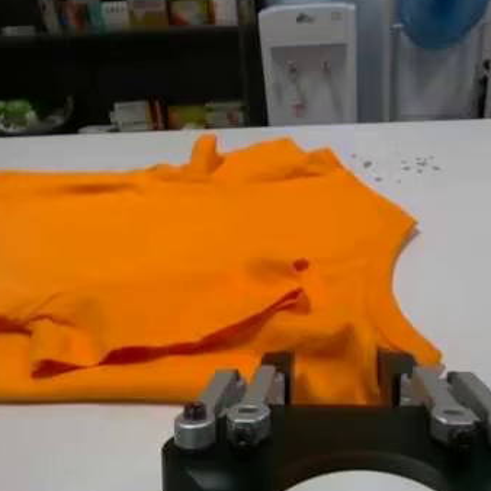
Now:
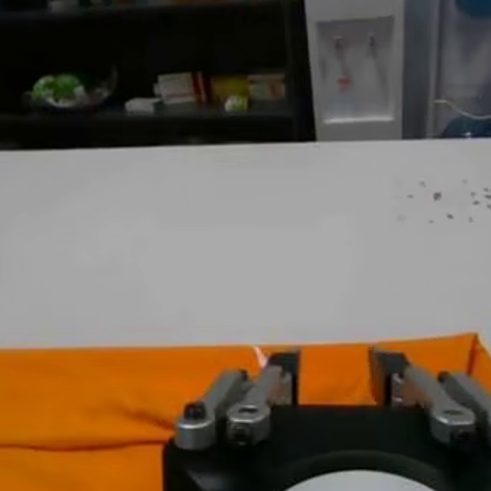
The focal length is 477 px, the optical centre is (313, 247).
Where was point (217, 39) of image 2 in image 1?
[175, 69]
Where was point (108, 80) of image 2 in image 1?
[63, 108]
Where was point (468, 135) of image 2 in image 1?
hidden
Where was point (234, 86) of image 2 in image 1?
[191, 114]
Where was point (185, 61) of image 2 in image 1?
[142, 92]
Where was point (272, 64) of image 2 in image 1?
[231, 96]
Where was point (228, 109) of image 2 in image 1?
hidden
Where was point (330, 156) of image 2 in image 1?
[262, 137]
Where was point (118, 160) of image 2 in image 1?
[37, 145]
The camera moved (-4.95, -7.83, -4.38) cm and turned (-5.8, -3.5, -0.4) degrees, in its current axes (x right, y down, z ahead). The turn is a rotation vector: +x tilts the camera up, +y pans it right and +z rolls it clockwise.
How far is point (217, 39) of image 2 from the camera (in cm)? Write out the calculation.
In image 1: (175, 69)
Lens distortion: small
Without the rotation = (175, 69) rotated by (5.8, 3.5, 0.4) degrees = (202, 14)
Disparity in y = 14 − 39 = -25 px
Pixels from centre = 14 − 247 = -233 px
Depth = (focal length × move down − pixels from centre × move ahead) / disparity = (477 × (-7.83) − (-233) × (-4.38)) / (-25) = (-3734.91 − 1020.54) / (-25) = -4755.45 / (-25) = 190.2 cm
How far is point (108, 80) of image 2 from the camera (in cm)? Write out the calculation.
In image 1: (63, 108)
Lens distortion: small
Without the rotation = (63, 108) rotated by (5.8, 3.5, 0.4) degrees = (92, 57)
Disparity in y = 57 − 80 = -23 px
Pixels from centre = 57 − 247 = -190 px
Depth = (focal length × move down − pixels from centre × move ahead) / disparity = (477 × (-7.83) − (-190) × (-4.38)) / (-23) = (-3734.91 − 832.2) / (-23) = -4567.11 / (-23) = 198.6 cm
